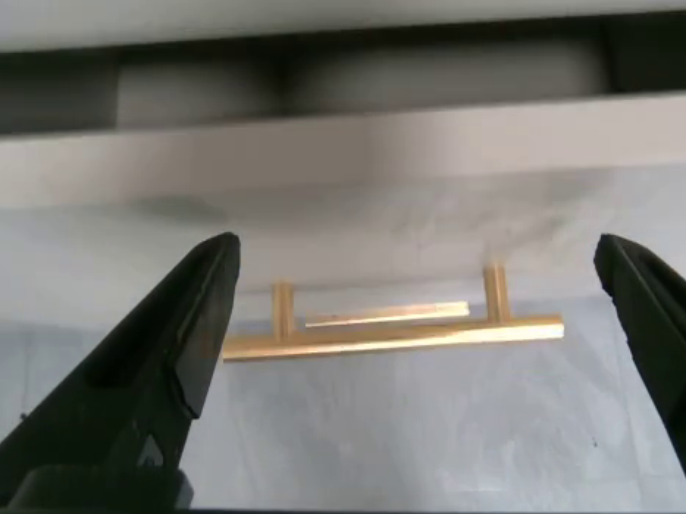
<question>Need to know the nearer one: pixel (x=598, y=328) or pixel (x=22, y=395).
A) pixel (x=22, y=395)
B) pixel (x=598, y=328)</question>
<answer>B</answer>
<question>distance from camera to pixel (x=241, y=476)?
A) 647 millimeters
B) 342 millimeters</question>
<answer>A</answer>
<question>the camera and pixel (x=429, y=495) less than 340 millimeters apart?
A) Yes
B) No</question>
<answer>B</answer>
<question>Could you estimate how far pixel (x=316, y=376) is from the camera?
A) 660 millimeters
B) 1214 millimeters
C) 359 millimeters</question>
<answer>A</answer>
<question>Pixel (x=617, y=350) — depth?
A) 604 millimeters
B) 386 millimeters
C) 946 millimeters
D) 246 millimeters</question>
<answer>A</answer>
